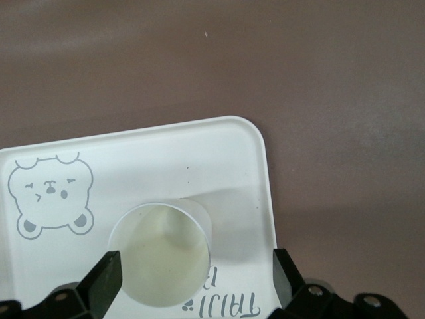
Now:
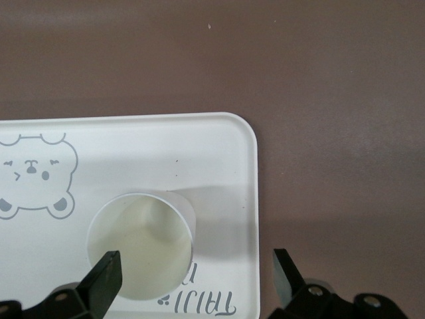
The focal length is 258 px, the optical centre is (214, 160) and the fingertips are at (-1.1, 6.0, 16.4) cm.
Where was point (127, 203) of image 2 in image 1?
[143, 213]
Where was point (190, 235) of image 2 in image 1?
[207, 239]
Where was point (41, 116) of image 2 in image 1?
[55, 138]
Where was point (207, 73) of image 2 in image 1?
[208, 79]
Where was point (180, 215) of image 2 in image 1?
[195, 221]
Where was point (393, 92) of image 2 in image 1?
[398, 76]
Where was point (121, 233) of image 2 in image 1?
[140, 244]
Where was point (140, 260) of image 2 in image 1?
[160, 268]
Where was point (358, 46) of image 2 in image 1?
[356, 35]
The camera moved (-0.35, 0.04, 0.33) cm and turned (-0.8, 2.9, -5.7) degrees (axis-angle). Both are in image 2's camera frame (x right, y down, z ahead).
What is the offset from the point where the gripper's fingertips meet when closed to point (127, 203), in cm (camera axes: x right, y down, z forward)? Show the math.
In image 1: (143, 213)
Lens distortion: small
Without the rotation = (143, 213) rotated by (0.8, -2.9, 5.7) degrees = (124, 202)
Shift in x = 124 − 127 = -3 px, too small to triangulate
Depth ≈ 21.5 cm
Right of the camera = (x − centre x) × depth / focal length = (127 − 214) × 21.5 / 258 = -7.2 cm
Down from the camera = (y − centre y) × depth / focal length = (203 − 160) × 21.5 / 258 = 3.6 cm
Offset = (right, down, depth) − fingertips = (-7.2, 3.6, 21.5) − (-1.1, 6.0, 16.4) = (-6.1, -2.4, 5.1) cm
If I closed now, would that point be between the fingertips? no
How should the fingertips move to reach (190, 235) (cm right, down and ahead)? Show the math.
In image 1: (207, 239)
Lens distortion: small
Without the rotation = (207, 239) rotated by (0.8, -2.9, 5.7) degrees = (186, 234)
Shift in x = 186 − 190 = -4 px, too small to triangulate
Depth ≈ 18.0 cm
Right of the camera = (x − centre x) × depth / focal length = (190 − 214) × 18.0 / 258 = -1.7 cm
Down from the camera = (y − centre y) × depth / focal length = (235 − 160) × 18.0 / 258 = 5.2 cm
Offset = (right, down, depth) − fingertips = (-1.7, 5.2, 18.0) − (-1.1, 6.0, 16.4) = (-0.6, -0.8, 1.6) cm
If I closed now, would that point be between the fingertips? no
